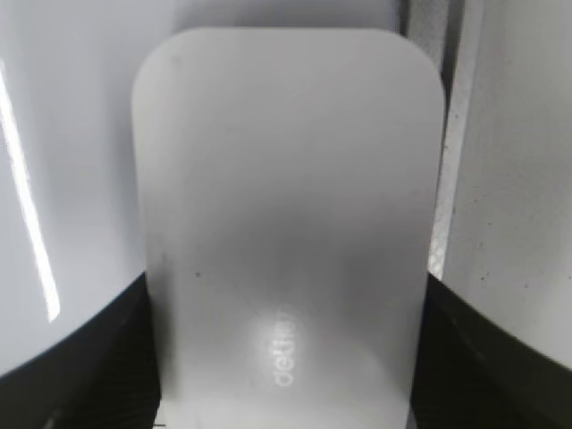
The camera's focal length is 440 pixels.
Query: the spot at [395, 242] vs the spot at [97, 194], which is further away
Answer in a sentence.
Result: I think the spot at [97, 194].
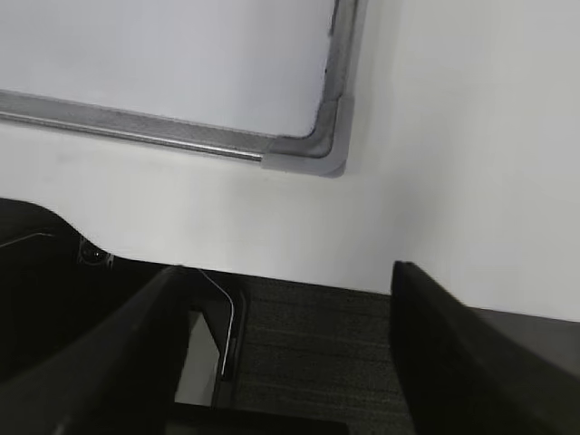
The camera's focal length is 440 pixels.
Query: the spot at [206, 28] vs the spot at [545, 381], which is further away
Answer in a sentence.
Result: I think the spot at [206, 28].
